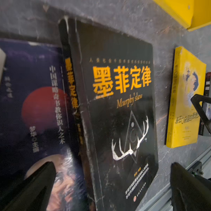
(1) Test item: indicate whether the portrait-cover book at <27, 113> is located left or right of the gripper.
Solution: left
(2) In the wrist image, what vertical offset does the portrait-cover book at <27, 113> have from the end effector's pointing axis?
Solution: 4 centimetres up
